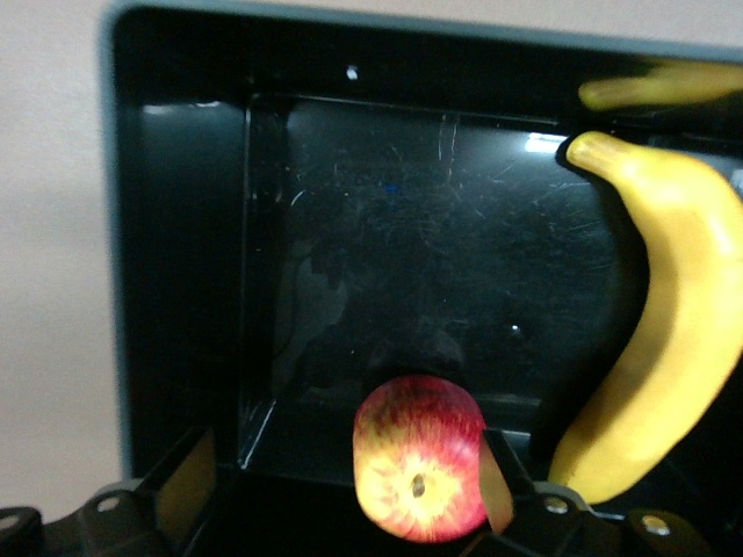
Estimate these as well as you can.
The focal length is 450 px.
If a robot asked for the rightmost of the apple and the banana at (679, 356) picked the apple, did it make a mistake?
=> Yes
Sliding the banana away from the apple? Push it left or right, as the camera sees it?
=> Right
